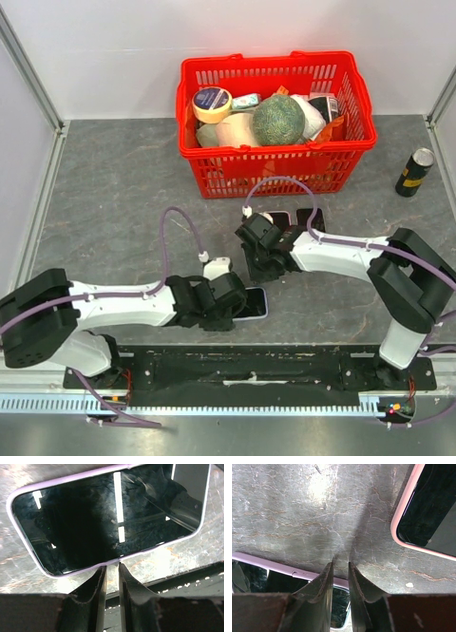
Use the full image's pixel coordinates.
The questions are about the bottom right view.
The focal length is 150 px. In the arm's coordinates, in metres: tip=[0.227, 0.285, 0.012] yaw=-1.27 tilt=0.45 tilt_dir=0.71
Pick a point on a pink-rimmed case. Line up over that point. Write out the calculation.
Pink-rimmed case: pixel (447, 506)
Where the gripper would land: (341, 563)
Gap right in the picture: about 0.076 m
Gap up in the picture: about 0.062 m
Picture right, in the arm's axes = (cos(yaw), sin(yaw)) = (cos(-1.27), sin(-1.27)) = (0.296, -0.955)
Picture up, in the arm's axes = (-sin(yaw), cos(yaw)) = (0.955, 0.296)
Move = gap right * picture right + gap up * picture up = 0.076 * (0.296, -0.955) + 0.062 * (0.955, 0.296) = (0.082, -0.054) m
Target = tip + move = (0.227, 0.285) + (0.082, -0.054) = (0.309, 0.231) m
Length of the move = sqrt(0.082^2 + (-0.054)^2) = 0.098 m
Lined up before moving (within 0.02 m)? 0.098 >= 0.02, so no
